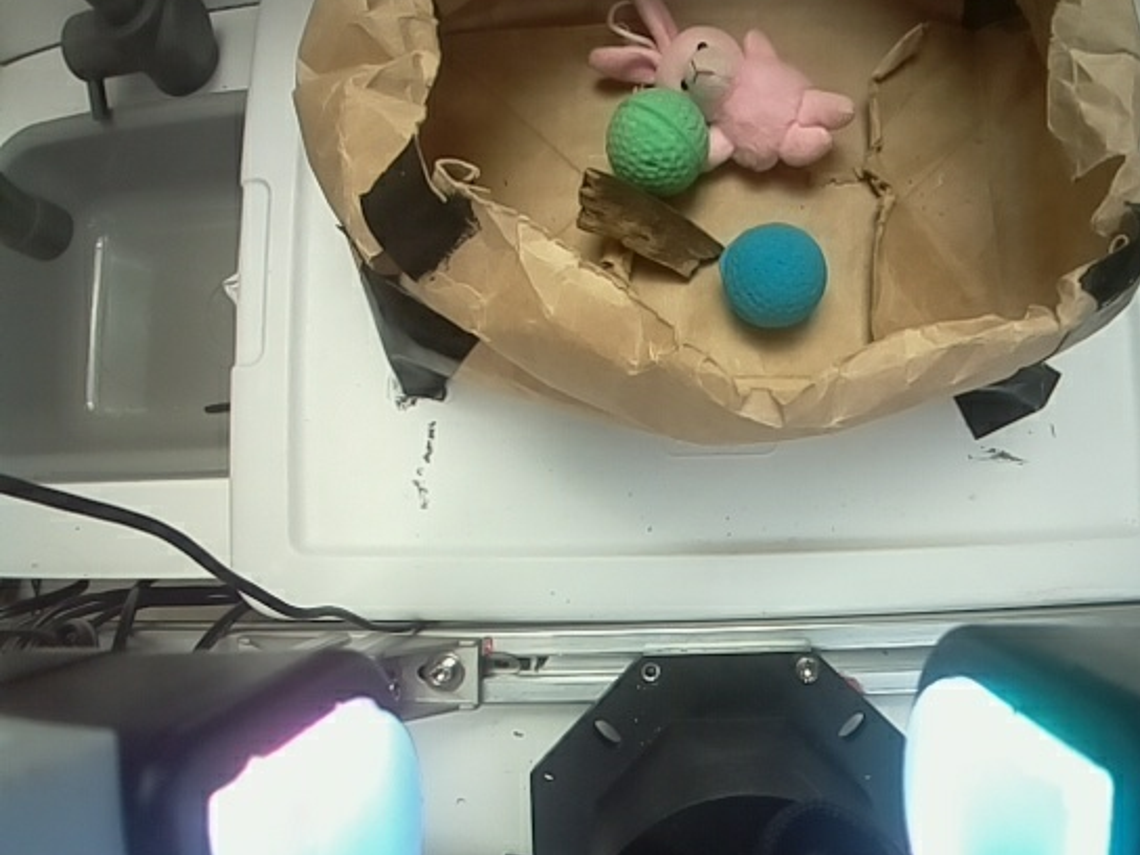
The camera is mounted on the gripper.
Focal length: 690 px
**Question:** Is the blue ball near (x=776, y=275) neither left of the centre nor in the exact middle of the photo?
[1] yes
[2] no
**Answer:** [1] yes

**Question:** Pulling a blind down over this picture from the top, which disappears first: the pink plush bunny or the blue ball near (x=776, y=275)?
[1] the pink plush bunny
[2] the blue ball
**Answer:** [1] the pink plush bunny

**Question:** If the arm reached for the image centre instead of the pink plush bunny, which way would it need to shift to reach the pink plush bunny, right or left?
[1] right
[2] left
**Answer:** [1] right

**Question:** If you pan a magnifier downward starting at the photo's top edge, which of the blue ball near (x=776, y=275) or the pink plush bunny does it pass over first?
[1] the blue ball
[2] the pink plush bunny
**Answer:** [2] the pink plush bunny

